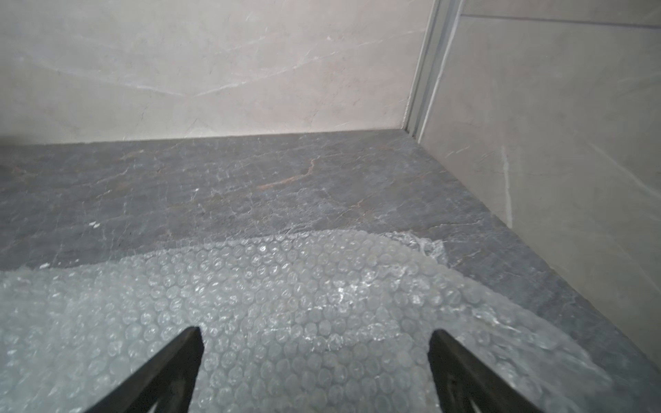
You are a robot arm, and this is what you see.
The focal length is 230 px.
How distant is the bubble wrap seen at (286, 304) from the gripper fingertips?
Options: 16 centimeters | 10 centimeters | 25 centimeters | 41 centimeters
10 centimeters
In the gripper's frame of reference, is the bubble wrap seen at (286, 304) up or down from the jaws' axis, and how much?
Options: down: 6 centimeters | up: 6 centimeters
down: 6 centimeters
